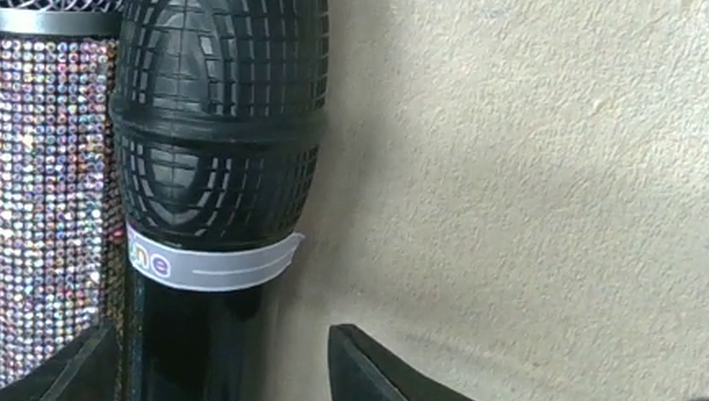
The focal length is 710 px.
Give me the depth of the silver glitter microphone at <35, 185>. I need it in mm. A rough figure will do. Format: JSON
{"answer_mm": 143}
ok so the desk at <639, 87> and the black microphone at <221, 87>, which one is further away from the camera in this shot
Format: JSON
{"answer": "desk"}
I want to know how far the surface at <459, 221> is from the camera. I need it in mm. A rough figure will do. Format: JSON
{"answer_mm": 163}
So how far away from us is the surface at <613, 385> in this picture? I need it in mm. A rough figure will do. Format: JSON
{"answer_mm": 163}
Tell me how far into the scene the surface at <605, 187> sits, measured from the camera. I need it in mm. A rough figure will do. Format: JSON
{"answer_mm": 153}
